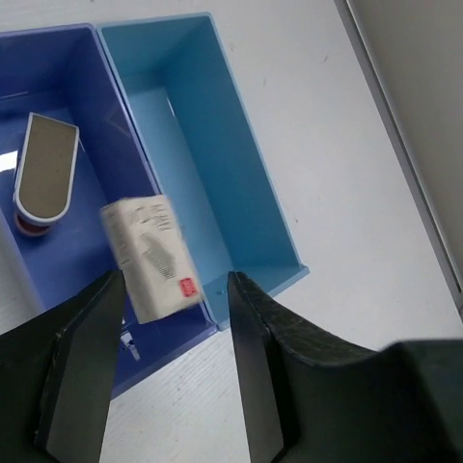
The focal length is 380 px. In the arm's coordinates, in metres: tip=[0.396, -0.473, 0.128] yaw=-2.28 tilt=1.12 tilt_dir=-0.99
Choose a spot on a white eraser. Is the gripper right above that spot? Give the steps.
White eraser: at (149, 250)
Where the gripper would land: (157, 279)
Error right in the image ≈ -0.003 m
Error up in the image ≈ 0.013 m
Image right, in the arm's axes = (cos(yaw), sin(yaw)) = (cos(-2.28), sin(-2.28)) = (-0.651, -0.759)
Image up, in the arm's axes = (-sin(yaw), cos(yaw)) = (0.759, -0.651)
Move = error right · image right + error up · image up = -0.003 · (-0.651, -0.759) + 0.013 · (0.759, -0.651) = (0.012, -0.006) m
Target = tip + move = (0.396, -0.473) + (0.012, -0.006) = (0.408, -0.479) m
Length of the move = √(0.012² + (-0.006)²) = 0.013 m
Lined up (within 0.02 m)? 0.013 < 0.02, so yes
